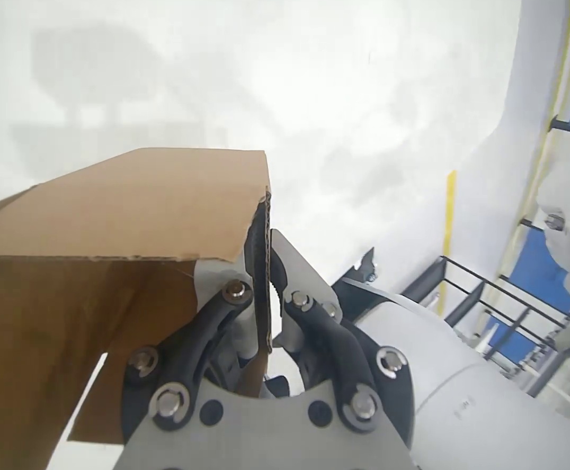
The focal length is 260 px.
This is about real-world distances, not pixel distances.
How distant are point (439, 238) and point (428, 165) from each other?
1.980 metres

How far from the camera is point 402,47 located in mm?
278

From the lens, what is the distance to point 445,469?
35.7 cm

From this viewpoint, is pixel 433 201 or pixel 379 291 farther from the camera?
pixel 433 201

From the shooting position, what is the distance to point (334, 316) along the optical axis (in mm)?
87

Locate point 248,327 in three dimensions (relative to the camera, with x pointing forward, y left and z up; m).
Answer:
(0.089, 0.013, -0.033)

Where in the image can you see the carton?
(104, 226)

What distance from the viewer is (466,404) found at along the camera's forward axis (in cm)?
37.9

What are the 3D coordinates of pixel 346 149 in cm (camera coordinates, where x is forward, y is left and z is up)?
(30.8, -7.4, 10.3)

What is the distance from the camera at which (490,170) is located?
2066 millimetres

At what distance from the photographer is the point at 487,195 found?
224.3 cm

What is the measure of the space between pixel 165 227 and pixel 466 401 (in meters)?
0.508

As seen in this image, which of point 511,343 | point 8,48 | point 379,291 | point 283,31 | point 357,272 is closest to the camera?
point 8,48

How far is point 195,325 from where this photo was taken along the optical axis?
78 millimetres

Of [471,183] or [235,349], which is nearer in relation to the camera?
[235,349]

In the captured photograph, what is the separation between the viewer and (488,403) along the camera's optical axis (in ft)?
1.222

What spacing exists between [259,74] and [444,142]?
0.368 m

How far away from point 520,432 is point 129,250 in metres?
0.535
